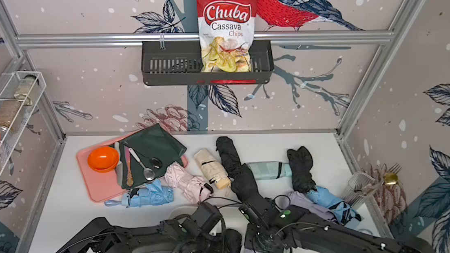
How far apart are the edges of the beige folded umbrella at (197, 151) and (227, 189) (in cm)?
18.3
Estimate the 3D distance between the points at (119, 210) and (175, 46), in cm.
57.0
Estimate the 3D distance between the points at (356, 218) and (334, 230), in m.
0.480
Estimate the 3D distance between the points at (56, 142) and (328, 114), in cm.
115.2
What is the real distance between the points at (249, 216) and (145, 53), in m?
0.591
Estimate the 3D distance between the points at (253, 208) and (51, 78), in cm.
85.6
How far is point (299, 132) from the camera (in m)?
1.257
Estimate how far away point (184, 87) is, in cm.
112.9
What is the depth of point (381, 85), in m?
1.035
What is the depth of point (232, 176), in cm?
107.4
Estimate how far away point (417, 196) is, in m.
0.885
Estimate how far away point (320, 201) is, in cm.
97.6
